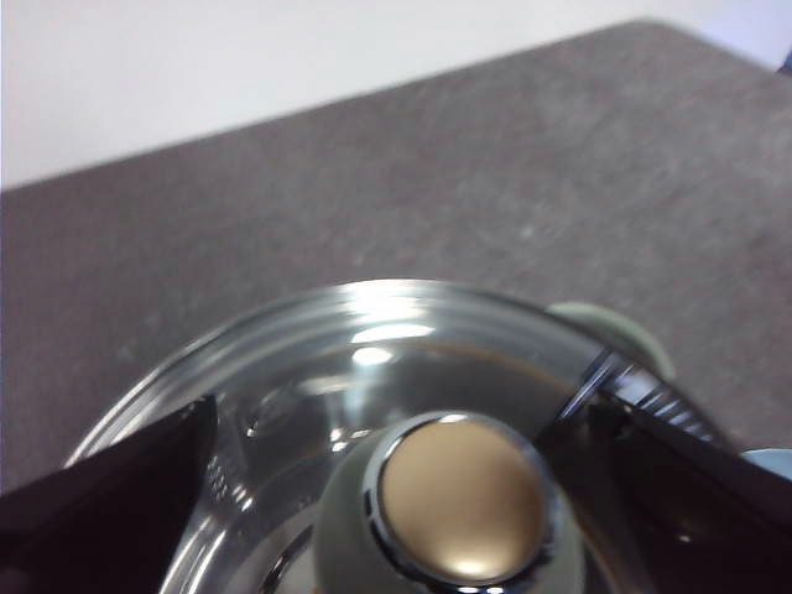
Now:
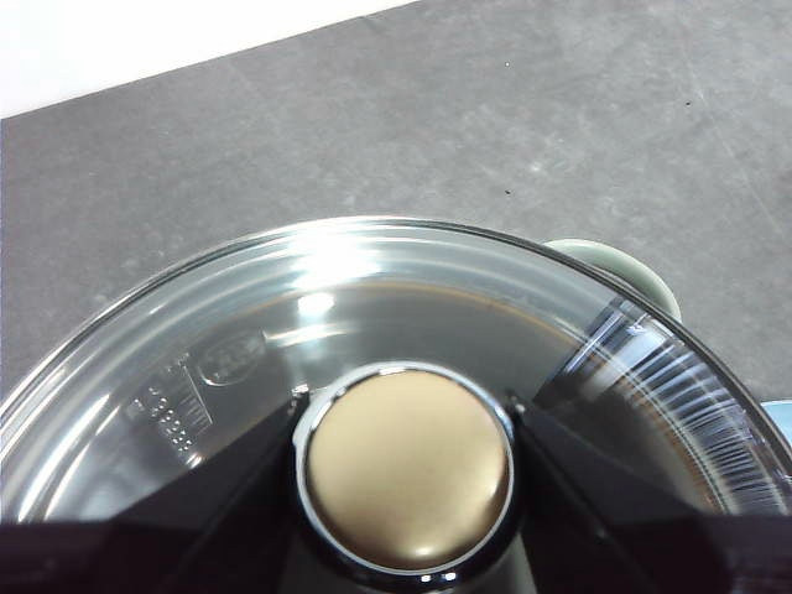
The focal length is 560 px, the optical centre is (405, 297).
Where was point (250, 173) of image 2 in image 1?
[264, 236]
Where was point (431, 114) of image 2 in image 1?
[430, 183]
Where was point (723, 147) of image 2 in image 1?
[696, 215]
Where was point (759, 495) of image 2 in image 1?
hidden
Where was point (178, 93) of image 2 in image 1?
[195, 161]
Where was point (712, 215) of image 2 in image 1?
[689, 277]
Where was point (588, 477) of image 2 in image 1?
on the gripper
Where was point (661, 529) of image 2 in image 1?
on the gripper
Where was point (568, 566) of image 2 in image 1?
on the gripper
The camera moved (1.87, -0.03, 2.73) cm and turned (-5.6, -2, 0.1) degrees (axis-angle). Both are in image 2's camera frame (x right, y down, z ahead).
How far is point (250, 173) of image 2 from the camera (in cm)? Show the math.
Match in image 1: (264, 236)
Lens distortion: small
Without the rotation = (264, 236) rotated by (5.6, 2, -0.1) degrees = (282, 181)
Shift in x = 282 - 250 = 32 px
Pixels from centre = 282 - 405 = -123 px
Depth = (focal length × move right - pixels from centre × move ahead) / shift = (560 × 1.87 - (-123) × 2.73) / 32 = (1047.2 - (-335.79)) / 32 = 1382.99 / 32 = 43.2 cm
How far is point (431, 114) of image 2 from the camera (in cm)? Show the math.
Match in image 1: (430, 183)
Lens distortion: small
Without the rotation = (430, 183) rotated by (5.6, 2, -0.1) degrees = (450, 124)
Shift in x = 450 - 431 = 19 px
Pixels from centre = 450 - 405 = 45 px
Depth = (focal length × move right - pixels from centre × move ahead) / shift = (560 × 1.87 - 45 × 2.73) / 19 = (1047.2 - 122.85) / 19 = 924.35 / 19 = 48.6 cm
